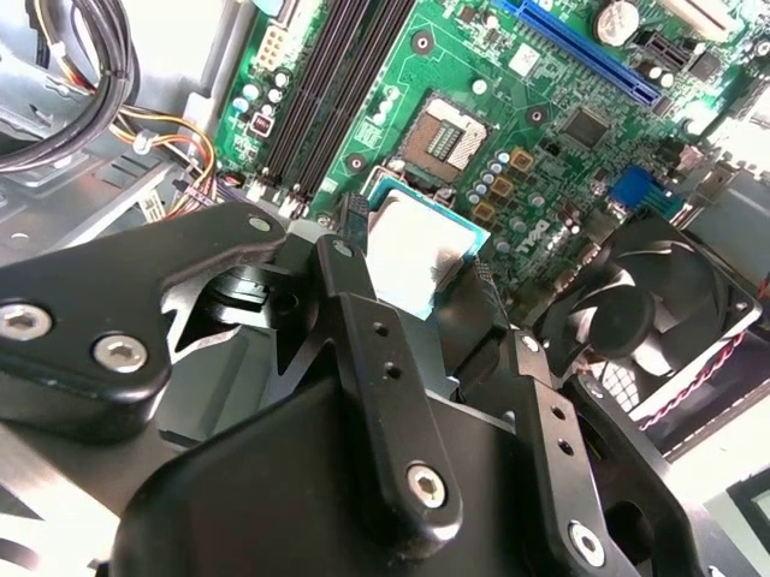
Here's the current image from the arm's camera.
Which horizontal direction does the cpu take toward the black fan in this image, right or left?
right
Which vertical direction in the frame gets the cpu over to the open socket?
up
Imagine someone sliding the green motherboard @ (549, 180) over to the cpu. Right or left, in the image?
left
